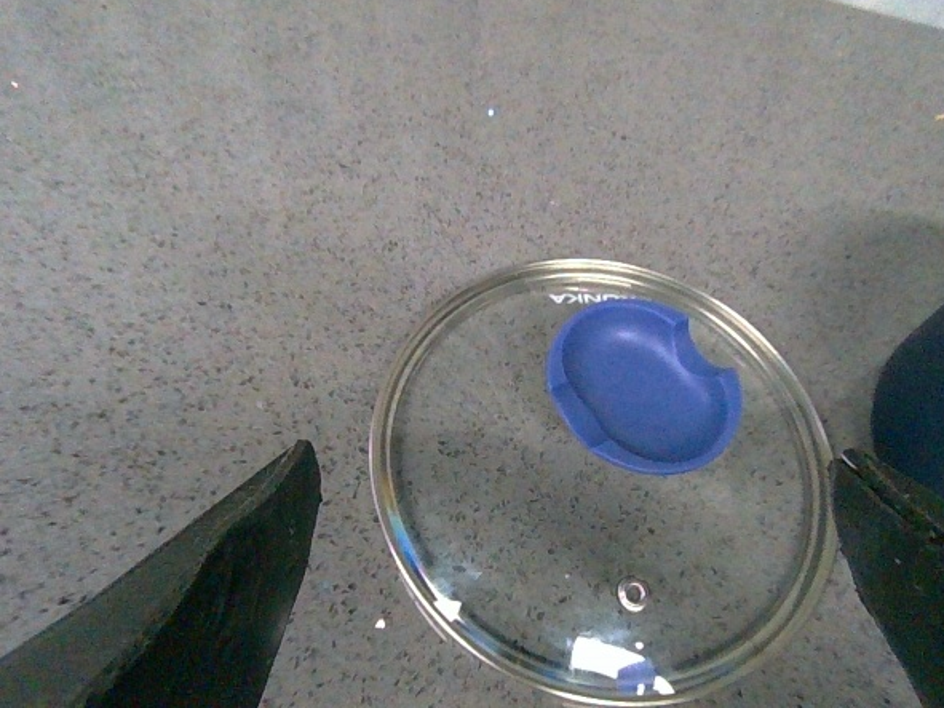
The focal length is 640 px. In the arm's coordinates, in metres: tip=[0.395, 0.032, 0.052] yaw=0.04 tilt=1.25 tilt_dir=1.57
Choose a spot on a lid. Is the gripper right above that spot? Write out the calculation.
Lid: at (599, 477)
Going straight down, the gripper lands at: (478, 670)
Gap right in the image ≈ 0.041 m
Gap up in the image ≈ 0.064 m
Image right, in the arm's axes = (cos(yaw), sin(yaw)) = (cos(0.04), sin(0.04)) = (0.999, 0.040)
Image up, in the arm's axes = (-sin(yaw), cos(yaw)) = (-0.040, 0.999)
Move = gap right · image right + gap up · image up = 0.041 · (0.999, 0.040) + 0.064 · (-0.040, 0.999) = (0.038, 0.066) m
New position = tip + move = (0.395, 0.032) + (0.038, 0.066) = (0.433, 0.098) m
Distance to move = √(0.038² + 0.066²) = 0.076 m
Lined up (within 0.02 m)? 0.076 ≥ 0.02, so no
